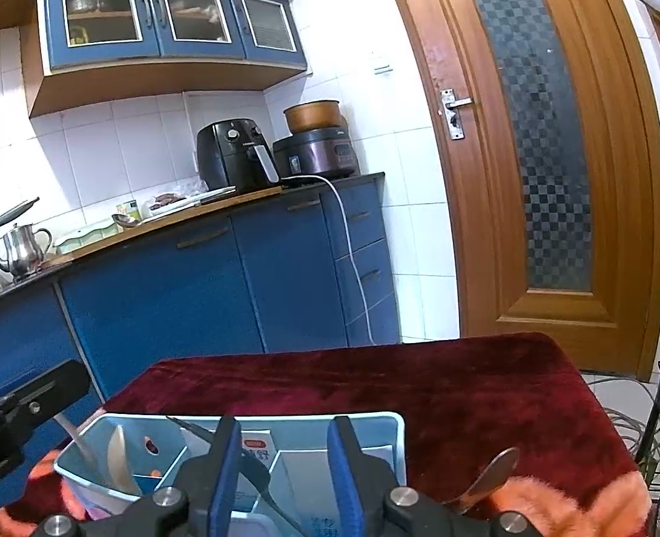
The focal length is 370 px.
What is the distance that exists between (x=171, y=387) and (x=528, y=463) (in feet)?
1.346

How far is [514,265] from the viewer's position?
47.94 inches

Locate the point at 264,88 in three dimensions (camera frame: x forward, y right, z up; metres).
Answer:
(1.640, -0.286, 0.888)

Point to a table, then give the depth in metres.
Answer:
(401, 373), 0.379 metres

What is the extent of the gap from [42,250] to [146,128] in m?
0.606

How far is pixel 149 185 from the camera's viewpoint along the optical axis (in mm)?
1231

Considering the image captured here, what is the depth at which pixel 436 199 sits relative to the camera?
4.591 feet

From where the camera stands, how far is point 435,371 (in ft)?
1.207

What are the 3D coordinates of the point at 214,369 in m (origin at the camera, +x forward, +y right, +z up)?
(0.456, -0.150, -0.130)

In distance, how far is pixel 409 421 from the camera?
0.299 m

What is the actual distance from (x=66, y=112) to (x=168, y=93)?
430mm

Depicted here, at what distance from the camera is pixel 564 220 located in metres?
1.084

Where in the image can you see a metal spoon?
[491, 476]

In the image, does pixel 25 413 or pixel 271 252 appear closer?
pixel 25 413

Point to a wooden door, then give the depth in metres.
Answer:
[540, 125], 1.033 metres

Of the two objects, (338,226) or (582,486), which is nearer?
(582,486)

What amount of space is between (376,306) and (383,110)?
2.628 feet

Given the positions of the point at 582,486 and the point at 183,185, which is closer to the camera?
the point at 582,486

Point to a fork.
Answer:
(257,476)

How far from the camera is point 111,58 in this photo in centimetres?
81.7

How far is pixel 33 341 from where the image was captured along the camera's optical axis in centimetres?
52.9

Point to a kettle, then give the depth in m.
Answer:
(23,246), 0.804 m

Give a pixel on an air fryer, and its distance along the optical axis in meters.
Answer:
(232, 155), 1.162 meters
